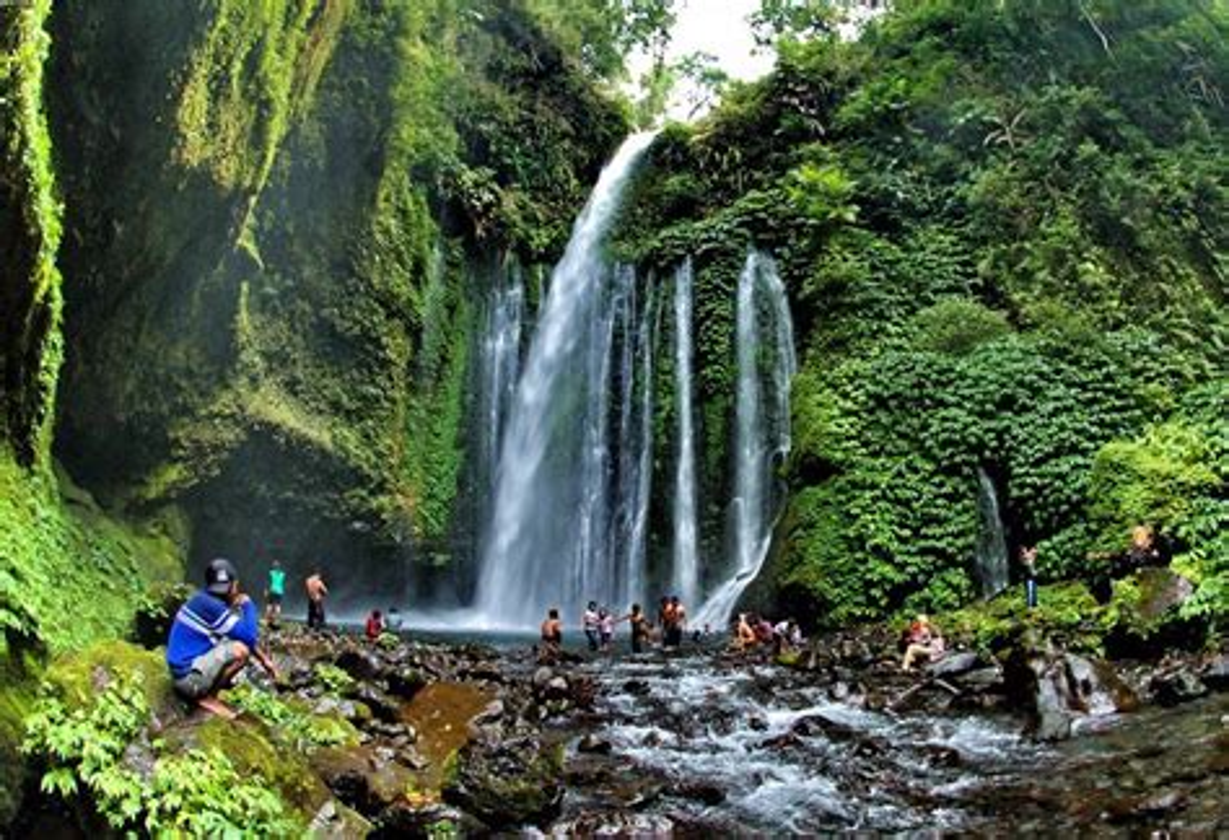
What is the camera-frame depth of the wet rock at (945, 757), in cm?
797.3
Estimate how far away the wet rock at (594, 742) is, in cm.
855.5
